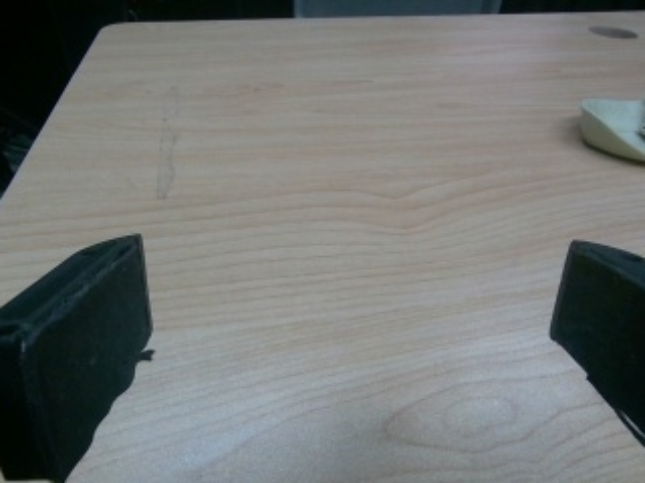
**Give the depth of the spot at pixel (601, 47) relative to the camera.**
45.8 cm.

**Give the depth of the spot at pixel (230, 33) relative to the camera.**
45.0 cm.

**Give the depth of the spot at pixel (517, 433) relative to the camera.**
13.5 cm.

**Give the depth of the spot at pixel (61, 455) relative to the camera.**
6.2 cm.

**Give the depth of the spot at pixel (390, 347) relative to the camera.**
15.8 cm.

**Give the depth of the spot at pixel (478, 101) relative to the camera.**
33.4 cm.

